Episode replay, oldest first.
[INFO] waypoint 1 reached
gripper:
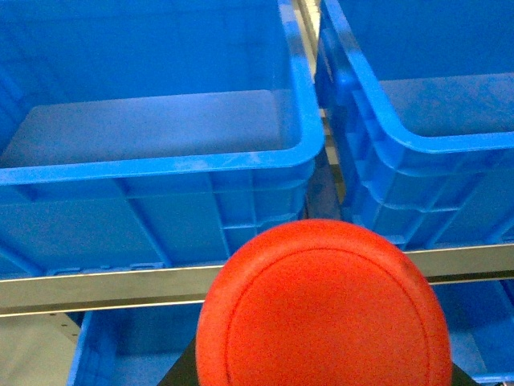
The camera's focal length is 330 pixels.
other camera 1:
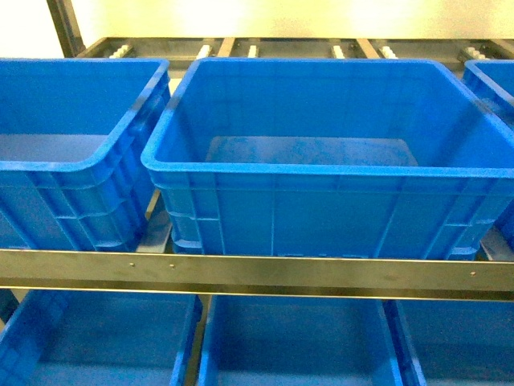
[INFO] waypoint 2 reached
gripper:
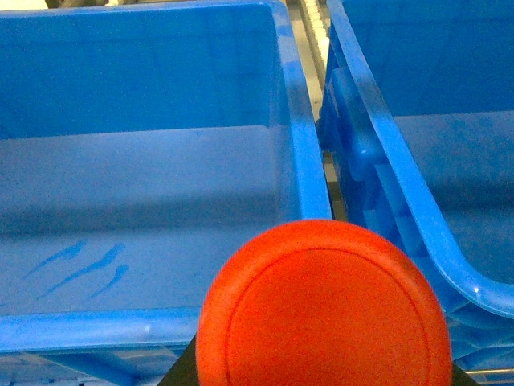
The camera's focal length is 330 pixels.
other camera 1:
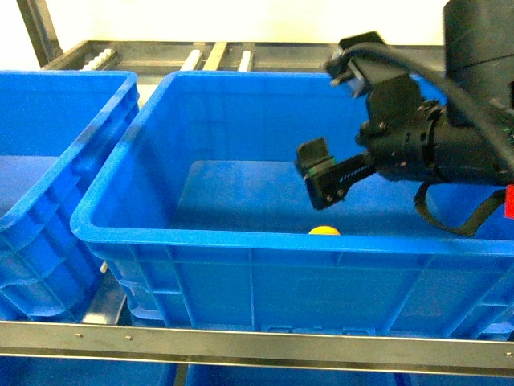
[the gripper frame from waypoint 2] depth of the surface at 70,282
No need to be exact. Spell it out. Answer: thirty-two centimetres
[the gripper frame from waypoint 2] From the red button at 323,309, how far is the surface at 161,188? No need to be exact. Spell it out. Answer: thirty-four centimetres
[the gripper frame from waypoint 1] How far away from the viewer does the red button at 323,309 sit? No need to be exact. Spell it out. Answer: seven centimetres
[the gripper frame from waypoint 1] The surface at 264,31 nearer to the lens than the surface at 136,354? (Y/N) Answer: Y
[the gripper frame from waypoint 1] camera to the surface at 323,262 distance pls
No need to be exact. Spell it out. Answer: seven centimetres
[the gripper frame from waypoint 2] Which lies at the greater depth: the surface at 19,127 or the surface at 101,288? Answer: the surface at 19,127
